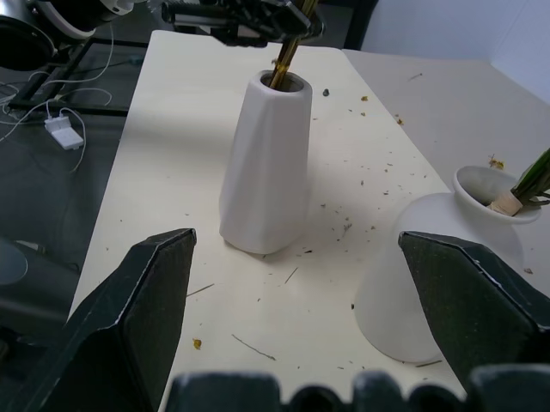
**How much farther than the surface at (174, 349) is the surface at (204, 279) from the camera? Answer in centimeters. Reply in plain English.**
Roughly 20.2 cm.

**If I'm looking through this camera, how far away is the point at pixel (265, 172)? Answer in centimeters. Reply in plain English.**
Roughly 24.9 cm from the viewpoint.

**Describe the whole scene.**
Two white vases holding stems stand on a pale tabletop scattered with bits of dry plant debris. Dark gripper fingers reach in from the lower edge, and another dark mechanical device is at the top near the stems of one vase. A dark floor with white cables is visible on the left.

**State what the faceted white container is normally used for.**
Holding flowers or stems

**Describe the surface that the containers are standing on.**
They stand on a pale, off-white tabletop littered with small plant debris.

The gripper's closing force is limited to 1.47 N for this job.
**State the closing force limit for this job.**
1.47 N

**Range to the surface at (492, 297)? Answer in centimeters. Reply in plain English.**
6.6 cm or so.

